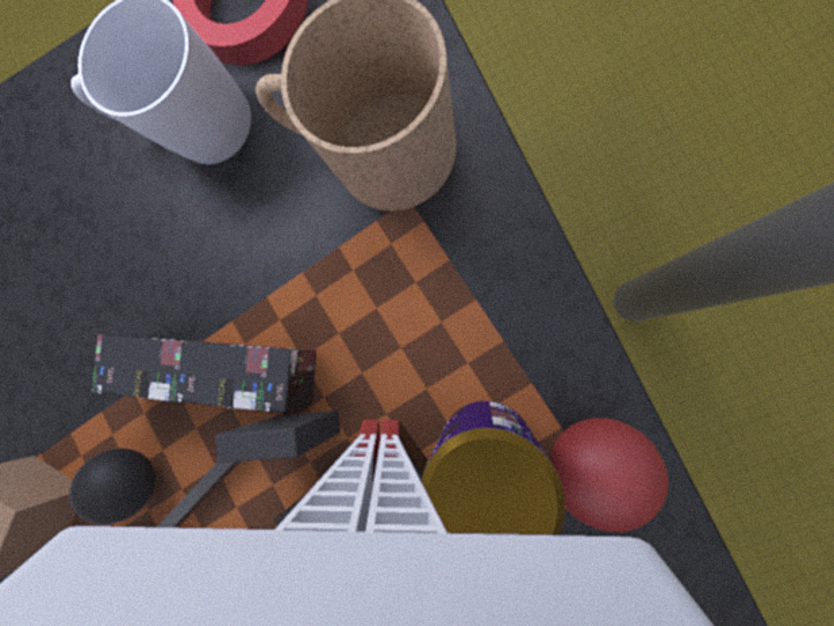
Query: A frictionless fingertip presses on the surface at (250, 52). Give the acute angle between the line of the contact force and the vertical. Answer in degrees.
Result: Approx. 90°.
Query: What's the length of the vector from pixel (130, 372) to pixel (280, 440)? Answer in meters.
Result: Approx. 0.147 m.
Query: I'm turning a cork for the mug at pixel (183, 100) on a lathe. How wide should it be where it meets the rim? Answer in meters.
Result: Approx. 0.082 m.
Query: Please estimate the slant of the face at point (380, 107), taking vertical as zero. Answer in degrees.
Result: Approx. 89°.
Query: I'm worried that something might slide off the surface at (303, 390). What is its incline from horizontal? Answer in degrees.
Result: Approx. 90°.
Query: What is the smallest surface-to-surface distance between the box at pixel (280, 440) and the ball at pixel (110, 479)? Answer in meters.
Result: Approx. 0.102 m.
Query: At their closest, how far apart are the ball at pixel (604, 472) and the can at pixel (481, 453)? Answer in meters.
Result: Approx. 0.006 m.
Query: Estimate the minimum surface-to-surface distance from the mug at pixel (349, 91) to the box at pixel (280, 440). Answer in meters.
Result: Approx. 0.163 m.
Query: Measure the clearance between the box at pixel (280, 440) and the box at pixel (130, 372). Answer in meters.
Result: Approx. 0.006 m.
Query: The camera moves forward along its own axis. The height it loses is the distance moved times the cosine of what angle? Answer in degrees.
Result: Approx. 10°.
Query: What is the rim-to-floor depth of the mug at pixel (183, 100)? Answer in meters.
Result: Approx. 0.080 m.
